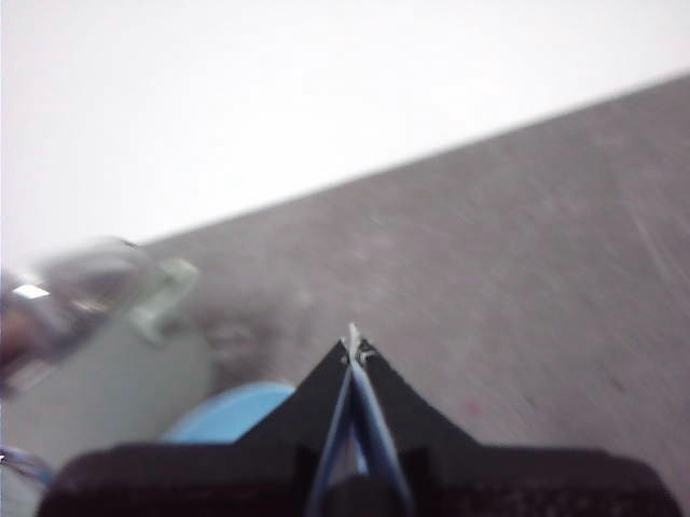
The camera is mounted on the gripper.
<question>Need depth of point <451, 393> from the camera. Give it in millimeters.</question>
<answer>339 mm</answer>
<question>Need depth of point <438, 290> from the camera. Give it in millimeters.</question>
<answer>452 mm</answer>
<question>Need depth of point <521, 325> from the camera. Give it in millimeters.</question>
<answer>374 mm</answer>
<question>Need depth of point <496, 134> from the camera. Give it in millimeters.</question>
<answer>746 mm</answer>
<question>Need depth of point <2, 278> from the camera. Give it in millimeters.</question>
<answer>430 mm</answer>
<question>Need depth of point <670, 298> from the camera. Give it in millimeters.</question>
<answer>346 mm</answer>
